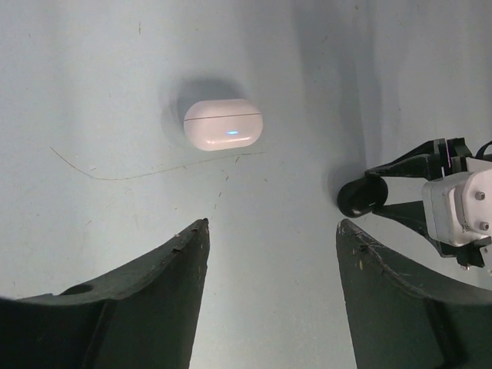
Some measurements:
Prompt: How far is the white charging case at (224, 123) from the end of the gripper fingers, in inches? Roughly is fine.
Response: 5 inches

